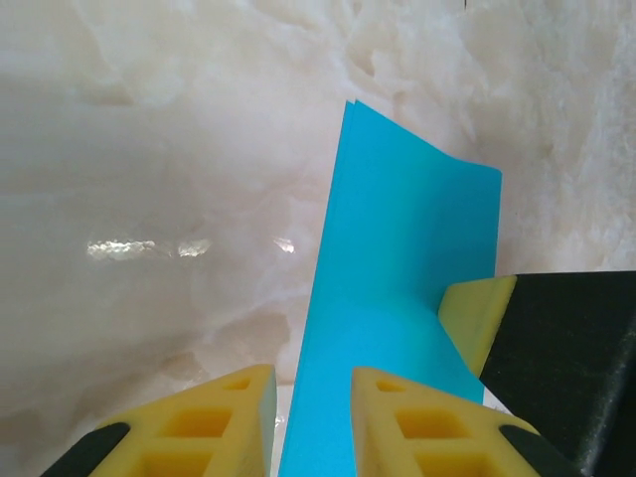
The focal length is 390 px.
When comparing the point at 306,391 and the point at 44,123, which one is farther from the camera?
the point at 306,391

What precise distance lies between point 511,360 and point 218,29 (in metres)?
0.121

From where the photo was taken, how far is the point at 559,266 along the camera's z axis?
246 millimetres

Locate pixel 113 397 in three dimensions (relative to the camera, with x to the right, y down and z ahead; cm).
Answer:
(-4.7, 3.7, 9.3)

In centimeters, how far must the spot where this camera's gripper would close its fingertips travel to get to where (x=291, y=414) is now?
3.8

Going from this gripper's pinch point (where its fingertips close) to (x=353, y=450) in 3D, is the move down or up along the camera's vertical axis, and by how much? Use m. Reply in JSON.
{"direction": "down", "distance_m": 0.042}

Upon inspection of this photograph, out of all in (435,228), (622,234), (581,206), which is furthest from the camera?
(622,234)

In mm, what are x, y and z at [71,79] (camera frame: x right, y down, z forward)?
(-53, -36, 84)

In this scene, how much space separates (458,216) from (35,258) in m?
0.157

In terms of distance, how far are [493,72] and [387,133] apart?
8.6cm

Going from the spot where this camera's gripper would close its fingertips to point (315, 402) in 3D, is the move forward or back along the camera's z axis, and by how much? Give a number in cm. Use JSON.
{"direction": "forward", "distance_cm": 3.7}

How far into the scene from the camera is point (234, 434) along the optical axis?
0.062 meters

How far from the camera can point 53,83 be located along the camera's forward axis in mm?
82

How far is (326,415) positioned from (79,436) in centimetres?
7.5

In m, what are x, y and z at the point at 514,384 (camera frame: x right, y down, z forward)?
(0.055, 0.039, 0.106)

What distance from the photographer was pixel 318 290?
12.9 cm

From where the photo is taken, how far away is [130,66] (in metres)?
0.092

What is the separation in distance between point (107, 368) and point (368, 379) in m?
0.061

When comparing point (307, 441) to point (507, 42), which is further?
point (507, 42)

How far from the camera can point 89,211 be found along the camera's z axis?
0.288ft

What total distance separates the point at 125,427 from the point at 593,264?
0.321 meters

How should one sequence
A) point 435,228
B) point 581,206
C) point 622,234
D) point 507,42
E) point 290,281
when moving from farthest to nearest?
point 622,234 > point 581,206 > point 507,42 > point 435,228 > point 290,281

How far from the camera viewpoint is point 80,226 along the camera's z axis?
0.087 metres

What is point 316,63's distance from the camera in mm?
125

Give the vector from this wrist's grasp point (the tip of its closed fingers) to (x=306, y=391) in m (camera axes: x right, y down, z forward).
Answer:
(-0.002, 0.015, 0.034)

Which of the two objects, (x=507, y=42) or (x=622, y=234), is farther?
(x=622, y=234)

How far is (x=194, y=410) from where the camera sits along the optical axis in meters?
0.071
